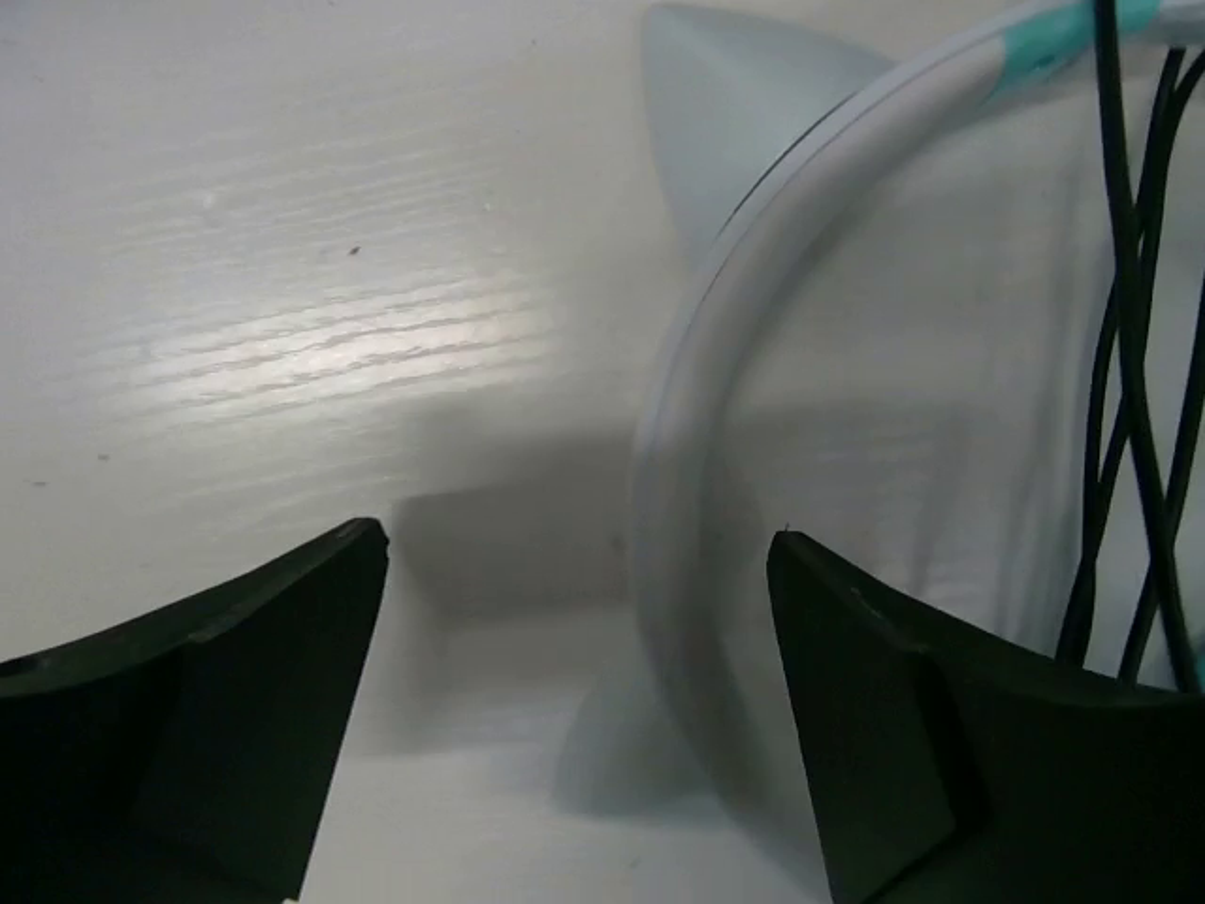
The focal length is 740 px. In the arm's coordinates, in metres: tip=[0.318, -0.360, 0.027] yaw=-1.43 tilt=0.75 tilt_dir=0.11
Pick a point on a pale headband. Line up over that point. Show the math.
Pale headband: at (688, 469)
Where the gripper would land: (572, 529)
Error right in the image ≈ 0.024 m
Error up in the image ≈ 0.014 m
Image right, in the arm's axes = (cos(yaw), sin(yaw)) = (cos(-1.43), sin(-1.43)) = (0.140, -0.990)
Image up, in the arm's axes = (-sin(yaw), cos(yaw)) = (0.990, 0.140)
Move = error right × image right + error up × image up = 0.024 × (0.140, -0.990) + 0.014 × (0.990, 0.140) = (0.017, -0.022) m
New position = tip + move = (0.318, -0.360) + (0.017, -0.022) = (0.335, -0.382) m
Length of the move = √(0.017² + (-0.022)²) = 0.028 m
Lined up to begin with (within 0.02 m)? 0.028 ≥ 0.02, so no
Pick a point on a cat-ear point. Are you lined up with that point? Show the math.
Cat-ear point: at (723, 115)
Where the gripper would land: (572, 529)
Error right in the image ≈ 0.029 m
Error up in the image ≈ 0.085 m
Image right, in the arm's axes = (cos(yaw), sin(yaw)) = (cos(-1.43), sin(-1.43)) = (0.140, -0.990)
Image up, in the arm's axes = (-sin(yaw), cos(yaw)) = (0.990, 0.140)
Move = error right × image right + error up × image up = 0.029 × (0.140, -0.990) + 0.085 × (0.990, 0.140) = (0.088, -0.017) m
New position = tip + move = (0.318, -0.360) + (0.088, -0.017) = (0.406, -0.377) m
Length of the move = √(0.088² + (-0.017)²) = 0.090 m
Lined up (within 0.02 m)? 0.090 ≥ 0.02, so no
